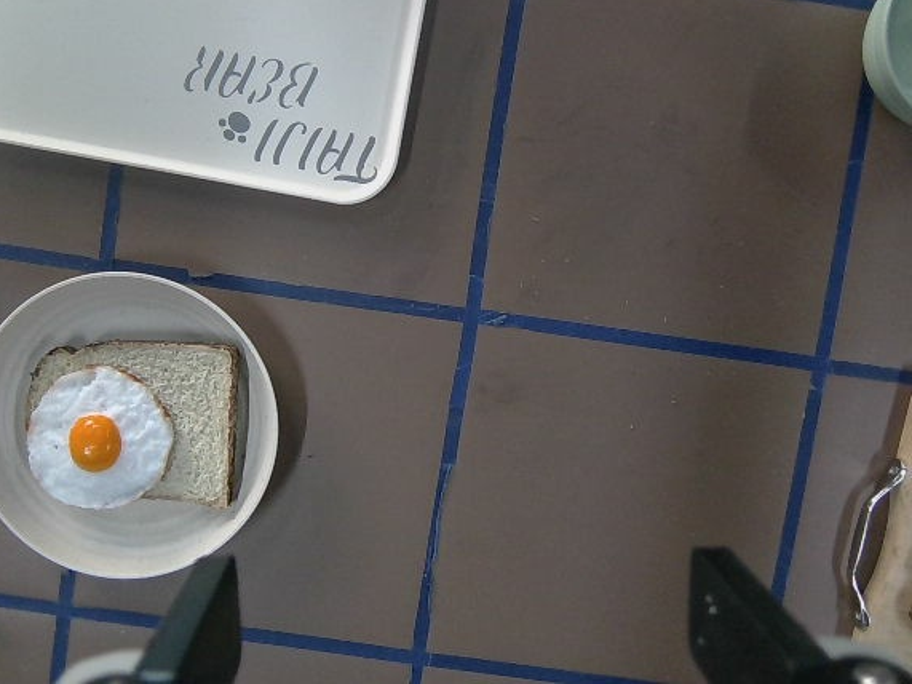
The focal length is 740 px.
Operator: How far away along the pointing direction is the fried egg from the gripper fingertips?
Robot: 29.8 centimetres or so.
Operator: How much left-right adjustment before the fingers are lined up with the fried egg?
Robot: 20.2 centimetres to the left, more or less.
